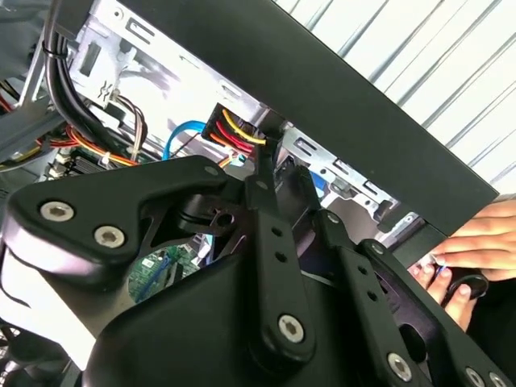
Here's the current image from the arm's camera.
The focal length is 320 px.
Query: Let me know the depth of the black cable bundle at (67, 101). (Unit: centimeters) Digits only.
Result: 19.6
